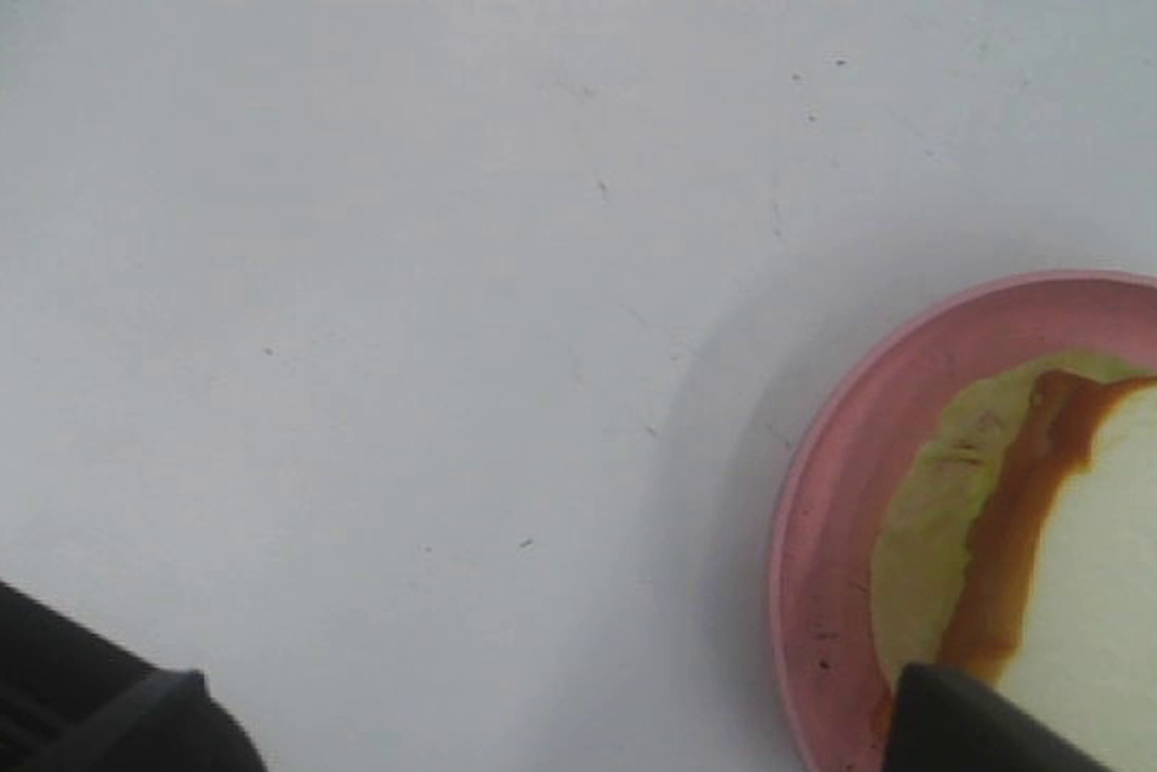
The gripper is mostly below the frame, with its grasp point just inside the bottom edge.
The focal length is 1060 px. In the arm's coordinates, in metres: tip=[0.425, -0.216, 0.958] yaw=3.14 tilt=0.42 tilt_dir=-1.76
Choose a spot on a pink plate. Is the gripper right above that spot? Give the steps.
Pink plate: at (828, 534)
Spot straight below the gripper: (475, 602)
Error right in the image ~ 0.112 m
Error up in the image ~ 0.022 m
Image right, in the arm's axes = (cos(yaw), sin(yaw)) = (cos(3.14), sin(3.14)) = (-1.000, 0.002)
Image up, in the arm's axes = (-sin(yaw), cos(yaw)) = (-0.002, -1.000)
Move = error right * image right + error up * image up = 0.112 * (-1.000, 0.002) + 0.022 * (-0.002, -1.000) = (-0.112, -0.022) m
Target = tip + move = (0.425, -0.216) + (-0.112, -0.022) = (0.313, -0.238) m
Distance to move = sqrt((-0.112)**2 + (-0.022)**2) = 0.114 m
Lined up (within 0.02 m)? 0.114 >= 0.02, so no
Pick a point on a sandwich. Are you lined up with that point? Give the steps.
Sandwich: at (1147, 577)
Spot straight below the gripper: (475, 602)
Error right in the image ~ 0.184 m
Error up in the image ~ 0.012 m
Image right, in the arm's axes = (cos(yaw), sin(yaw)) = (cos(3.14), sin(3.14)) = (-1.000, 0.002)
Image up, in the arm's axes = (-sin(yaw), cos(yaw)) = (-0.002, -1.000)
Move = error right * image right + error up * image up = 0.184 * (-1.000, 0.002) + 0.012 * (-0.002, -1.000) = (-0.184, -0.012) m
Target = tip + move = (0.425, -0.216) + (-0.184, -0.012) = (0.241, -0.228) m
Distance to move = sqrt((-0.184)**2 + (-0.012)**2) = 0.184 m
Lined up (within 0.02 m)? 0.184 >= 0.02, so no
